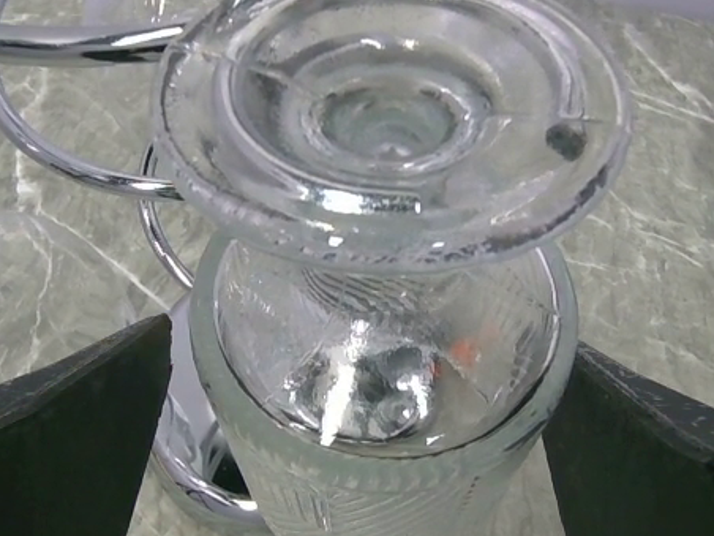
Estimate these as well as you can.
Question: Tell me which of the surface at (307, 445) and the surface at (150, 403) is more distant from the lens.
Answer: the surface at (150, 403)

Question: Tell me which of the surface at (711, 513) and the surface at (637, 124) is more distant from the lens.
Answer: the surface at (637, 124)

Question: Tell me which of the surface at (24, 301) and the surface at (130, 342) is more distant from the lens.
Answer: the surface at (24, 301)

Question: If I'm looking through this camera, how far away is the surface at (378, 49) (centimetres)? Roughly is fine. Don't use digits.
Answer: eight centimetres

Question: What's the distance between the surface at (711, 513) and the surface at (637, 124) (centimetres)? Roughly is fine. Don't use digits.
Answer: forty-two centimetres

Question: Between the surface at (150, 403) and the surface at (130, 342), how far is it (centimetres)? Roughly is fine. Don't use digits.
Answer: two centimetres

